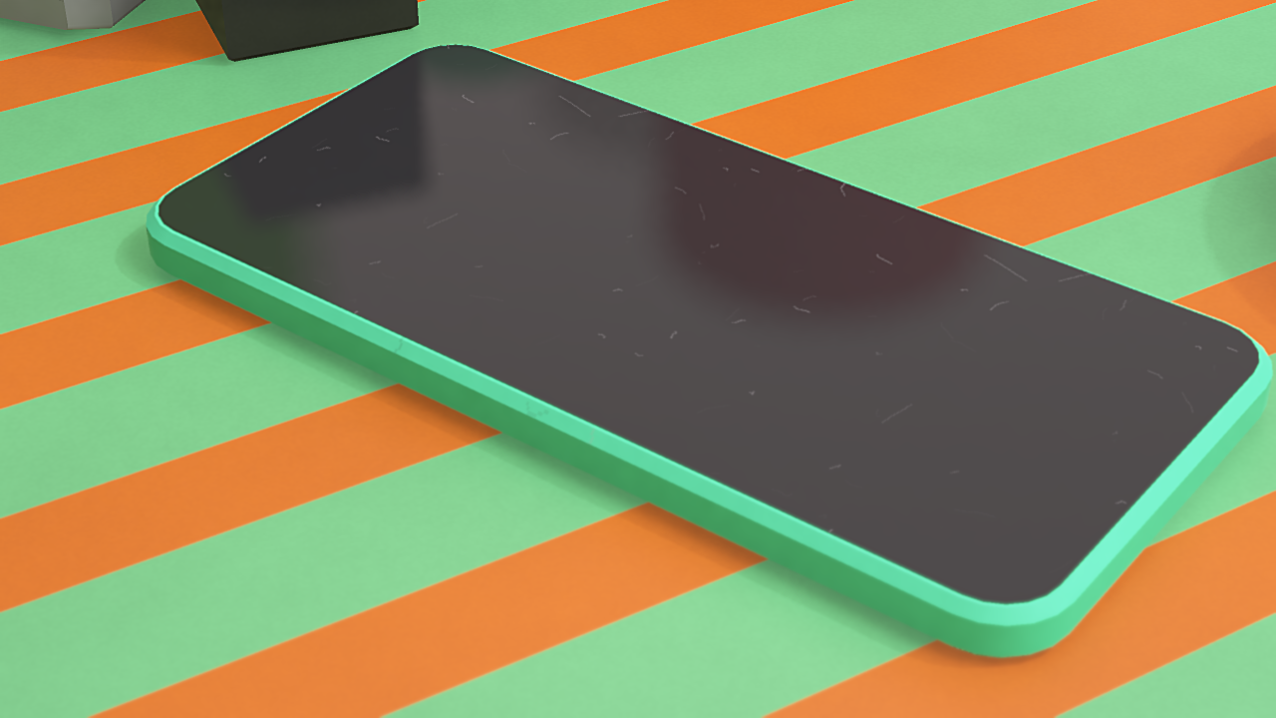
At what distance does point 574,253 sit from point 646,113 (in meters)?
0.043

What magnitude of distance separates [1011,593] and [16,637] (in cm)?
12.0

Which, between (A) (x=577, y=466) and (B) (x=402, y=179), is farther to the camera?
(B) (x=402, y=179)

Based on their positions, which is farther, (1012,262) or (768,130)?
(768,130)

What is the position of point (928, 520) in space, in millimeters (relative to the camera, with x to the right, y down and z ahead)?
(36, 20, 279)

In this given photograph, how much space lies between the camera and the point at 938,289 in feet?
1.051

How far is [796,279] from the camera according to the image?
12.69 inches

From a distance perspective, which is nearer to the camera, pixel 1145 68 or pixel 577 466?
pixel 577 466

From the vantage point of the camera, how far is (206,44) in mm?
399

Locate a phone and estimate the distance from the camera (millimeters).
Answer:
[733, 337], 311 millimeters

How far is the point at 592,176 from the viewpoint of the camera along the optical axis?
0.346m

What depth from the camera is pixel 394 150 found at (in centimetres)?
35.2

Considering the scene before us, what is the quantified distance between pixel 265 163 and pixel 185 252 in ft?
0.081

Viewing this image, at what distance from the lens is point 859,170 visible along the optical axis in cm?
36.3

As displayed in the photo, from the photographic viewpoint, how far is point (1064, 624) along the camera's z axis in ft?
0.885

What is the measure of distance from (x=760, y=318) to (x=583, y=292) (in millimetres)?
26

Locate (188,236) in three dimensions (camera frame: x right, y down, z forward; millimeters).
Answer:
(-66, -18, 332)

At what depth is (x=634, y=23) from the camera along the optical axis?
1.329 feet
